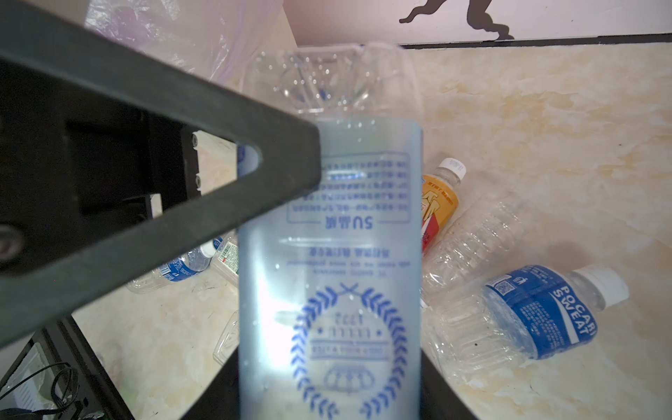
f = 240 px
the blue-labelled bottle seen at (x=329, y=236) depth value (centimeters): 6
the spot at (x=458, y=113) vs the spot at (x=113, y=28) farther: spot at (x=458, y=113)
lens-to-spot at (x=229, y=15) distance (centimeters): 22
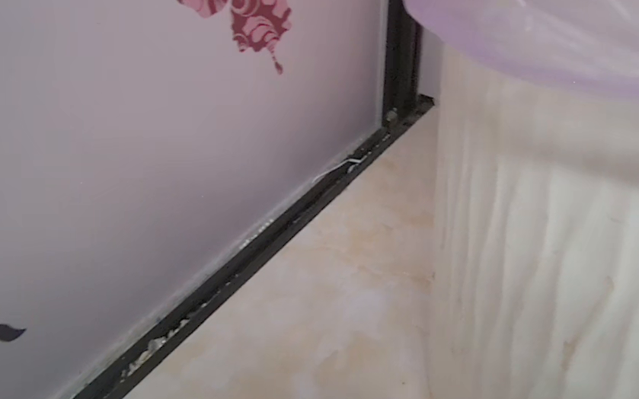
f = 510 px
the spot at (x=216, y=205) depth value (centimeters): 41
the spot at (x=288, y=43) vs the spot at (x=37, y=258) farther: spot at (x=288, y=43)
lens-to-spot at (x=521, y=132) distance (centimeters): 12
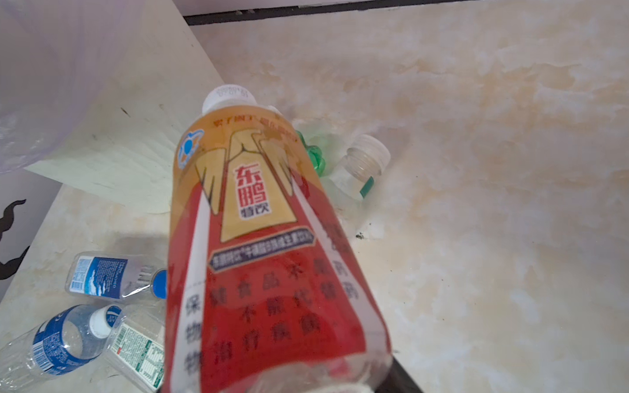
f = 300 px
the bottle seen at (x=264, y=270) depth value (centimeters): 7
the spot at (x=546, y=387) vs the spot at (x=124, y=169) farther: spot at (x=124, y=169)
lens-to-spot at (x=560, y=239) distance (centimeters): 26
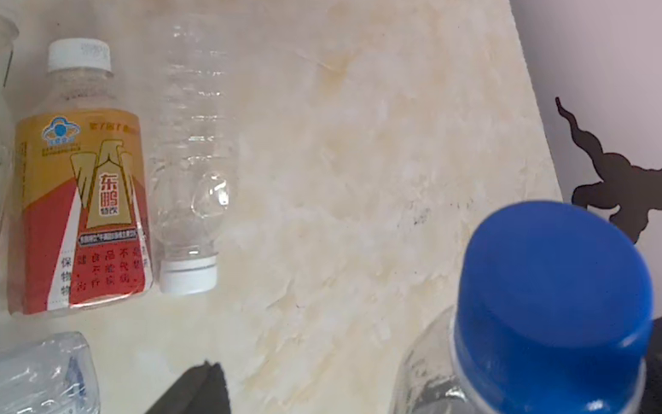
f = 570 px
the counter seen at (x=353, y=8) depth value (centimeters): 52
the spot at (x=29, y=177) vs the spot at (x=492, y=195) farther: spot at (x=492, y=195)
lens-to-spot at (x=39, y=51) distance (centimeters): 36
